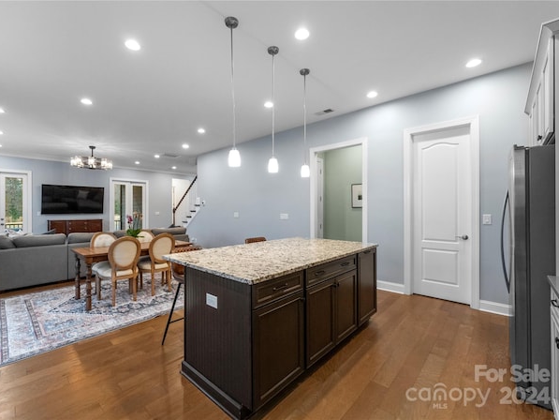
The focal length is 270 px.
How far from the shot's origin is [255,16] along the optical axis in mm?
2263

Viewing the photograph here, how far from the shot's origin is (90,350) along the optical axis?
2.43m

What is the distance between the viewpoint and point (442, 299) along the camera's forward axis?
373 centimetres

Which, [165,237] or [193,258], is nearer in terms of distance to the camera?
[193,258]

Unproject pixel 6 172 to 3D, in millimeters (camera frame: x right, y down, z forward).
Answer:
(-7613, -1027, 7182)

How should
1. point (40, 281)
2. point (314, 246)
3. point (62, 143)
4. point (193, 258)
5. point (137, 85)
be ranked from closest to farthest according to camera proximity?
point (193, 258) < point (314, 246) < point (137, 85) < point (40, 281) < point (62, 143)

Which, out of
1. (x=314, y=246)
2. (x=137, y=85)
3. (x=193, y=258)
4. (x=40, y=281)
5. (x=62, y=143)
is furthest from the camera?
(x=62, y=143)

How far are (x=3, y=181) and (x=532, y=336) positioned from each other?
10.8 m

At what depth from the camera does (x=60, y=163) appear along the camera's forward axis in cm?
813

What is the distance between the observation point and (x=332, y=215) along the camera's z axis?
587 centimetres

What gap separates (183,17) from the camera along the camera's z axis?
226cm

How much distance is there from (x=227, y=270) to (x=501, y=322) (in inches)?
127

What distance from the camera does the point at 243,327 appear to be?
162 cm

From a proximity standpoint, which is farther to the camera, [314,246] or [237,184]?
[237,184]

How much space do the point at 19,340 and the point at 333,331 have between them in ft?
10.0

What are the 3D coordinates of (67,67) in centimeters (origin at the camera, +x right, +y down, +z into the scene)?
(-240, -161, 294)

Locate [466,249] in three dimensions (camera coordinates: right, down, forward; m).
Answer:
(2.43, 0.52, 3.55)

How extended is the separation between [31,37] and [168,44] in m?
1.23

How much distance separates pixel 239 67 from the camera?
3.10 metres

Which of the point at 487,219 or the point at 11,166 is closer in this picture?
the point at 487,219

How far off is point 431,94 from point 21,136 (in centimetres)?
787

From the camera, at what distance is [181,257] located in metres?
2.17

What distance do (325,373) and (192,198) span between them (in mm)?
8419
